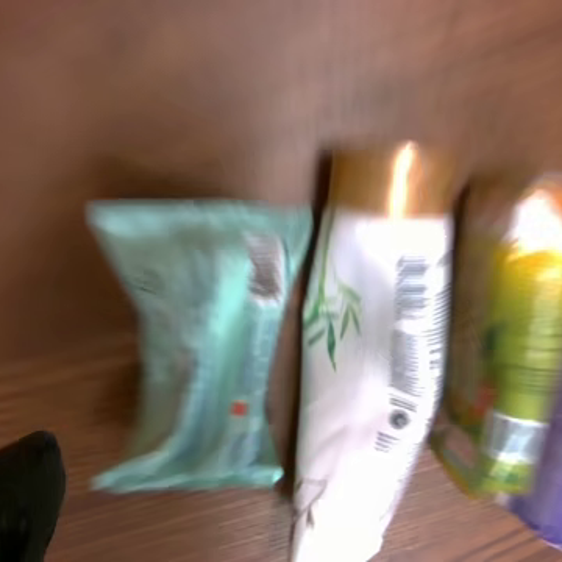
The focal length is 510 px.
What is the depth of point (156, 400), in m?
0.222
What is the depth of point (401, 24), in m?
0.211
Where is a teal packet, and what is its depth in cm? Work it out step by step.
Location: (205, 256)
Opposite edges: (199, 200), (199, 487)
Size in pixels = 487 − 200 = 287 px
Actual size ≈ 12.1 cm
Depth = focal length × actual size / size in pixels = 510 × 12.1 / 287 = 21.5 cm
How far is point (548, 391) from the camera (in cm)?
19.4
